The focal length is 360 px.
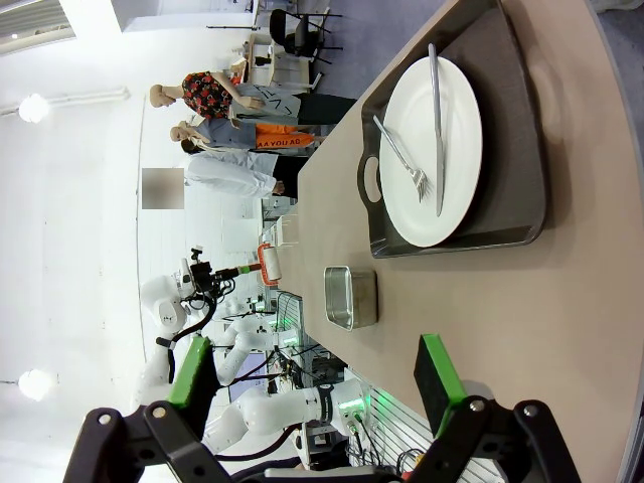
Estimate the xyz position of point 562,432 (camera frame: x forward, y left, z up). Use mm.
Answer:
(268, -233, -179)

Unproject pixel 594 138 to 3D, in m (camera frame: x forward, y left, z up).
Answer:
(0.243, -0.234, 0.095)

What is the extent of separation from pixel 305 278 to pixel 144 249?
3.414 meters

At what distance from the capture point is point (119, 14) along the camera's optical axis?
3293 millimetres

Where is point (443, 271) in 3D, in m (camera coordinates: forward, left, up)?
(0.485, -0.166, -0.032)

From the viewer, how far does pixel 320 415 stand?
43.00 inches

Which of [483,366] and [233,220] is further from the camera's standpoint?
[233,220]

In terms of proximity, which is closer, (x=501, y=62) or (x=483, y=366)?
(x=501, y=62)

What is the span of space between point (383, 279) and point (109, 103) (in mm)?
4663

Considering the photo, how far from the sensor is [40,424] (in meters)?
3.378

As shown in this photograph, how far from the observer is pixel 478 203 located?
40.2 centimetres

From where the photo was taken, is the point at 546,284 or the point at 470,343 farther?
the point at 470,343

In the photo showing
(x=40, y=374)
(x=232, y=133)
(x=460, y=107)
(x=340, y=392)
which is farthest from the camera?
(x=40, y=374)

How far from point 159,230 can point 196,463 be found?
14.526ft

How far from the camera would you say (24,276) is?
11.351ft

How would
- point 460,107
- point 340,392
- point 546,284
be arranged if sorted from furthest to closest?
point 340,392 → point 460,107 → point 546,284

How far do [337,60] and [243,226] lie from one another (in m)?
2.231

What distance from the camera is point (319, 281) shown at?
1.100 metres

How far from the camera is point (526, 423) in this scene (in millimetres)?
85

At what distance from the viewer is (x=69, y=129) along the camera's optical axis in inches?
145.07

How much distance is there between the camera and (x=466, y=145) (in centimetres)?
39.6

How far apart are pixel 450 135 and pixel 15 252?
16.469ft

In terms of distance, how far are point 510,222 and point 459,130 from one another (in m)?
0.133
